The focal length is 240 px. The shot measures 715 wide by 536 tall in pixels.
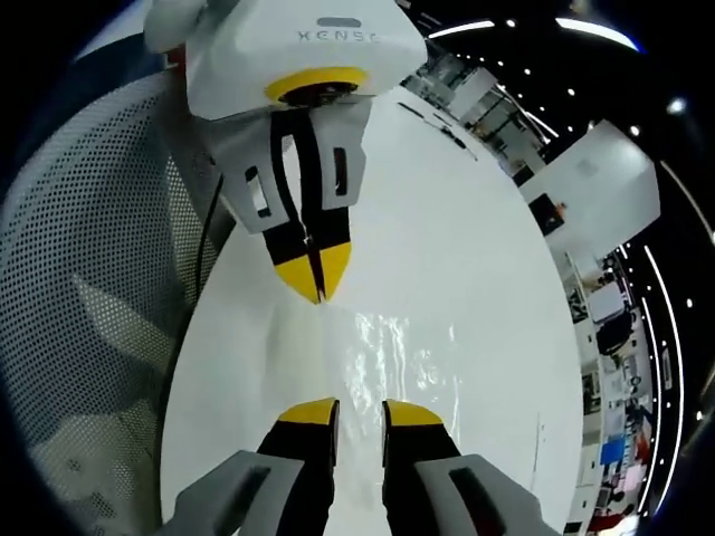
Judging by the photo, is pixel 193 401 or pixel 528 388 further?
pixel 528 388

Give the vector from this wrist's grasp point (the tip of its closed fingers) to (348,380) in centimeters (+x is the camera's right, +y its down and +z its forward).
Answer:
(-2.1, 2.9, 7.0)

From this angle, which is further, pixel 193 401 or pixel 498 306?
pixel 498 306

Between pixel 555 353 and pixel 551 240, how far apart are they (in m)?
2.006

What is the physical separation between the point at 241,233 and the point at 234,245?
0.015 m

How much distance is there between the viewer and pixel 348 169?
0.112 metres

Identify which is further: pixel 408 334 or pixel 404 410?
pixel 408 334

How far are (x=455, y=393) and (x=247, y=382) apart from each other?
0.748 ft

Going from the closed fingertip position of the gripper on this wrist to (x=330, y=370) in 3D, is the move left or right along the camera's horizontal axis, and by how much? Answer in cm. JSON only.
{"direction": "left", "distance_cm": 3.6}

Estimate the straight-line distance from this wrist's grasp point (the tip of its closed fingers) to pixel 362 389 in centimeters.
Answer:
8.2

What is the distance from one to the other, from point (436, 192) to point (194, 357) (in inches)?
18.95

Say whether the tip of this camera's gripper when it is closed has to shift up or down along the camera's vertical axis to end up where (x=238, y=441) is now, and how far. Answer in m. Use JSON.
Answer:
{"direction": "down", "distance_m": 0.063}

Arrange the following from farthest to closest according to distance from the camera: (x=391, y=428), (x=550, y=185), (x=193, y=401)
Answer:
(x=550, y=185) > (x=193, y=401) > (x=391, y=428)

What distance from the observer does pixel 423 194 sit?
41.0 centimetres

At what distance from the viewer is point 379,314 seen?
24.4cm

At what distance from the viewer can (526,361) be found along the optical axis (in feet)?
1.182

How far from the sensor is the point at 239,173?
0.093 m

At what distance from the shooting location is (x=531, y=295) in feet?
1.623

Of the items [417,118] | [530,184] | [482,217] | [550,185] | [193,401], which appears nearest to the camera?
[193,401]

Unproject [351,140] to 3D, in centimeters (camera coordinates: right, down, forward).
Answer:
(-0.4, -7.3, 10.3)

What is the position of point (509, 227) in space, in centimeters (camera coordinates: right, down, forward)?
(48.3, -18.6, 62.7)

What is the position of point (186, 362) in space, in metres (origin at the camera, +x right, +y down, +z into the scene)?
(-0.133, 0.060, 0.139)

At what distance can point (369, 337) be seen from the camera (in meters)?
0.226

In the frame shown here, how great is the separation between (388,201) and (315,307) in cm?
21.2

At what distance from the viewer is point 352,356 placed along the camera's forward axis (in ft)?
0.688

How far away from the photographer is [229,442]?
0.128 metres

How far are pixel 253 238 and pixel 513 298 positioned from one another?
19.16 inches
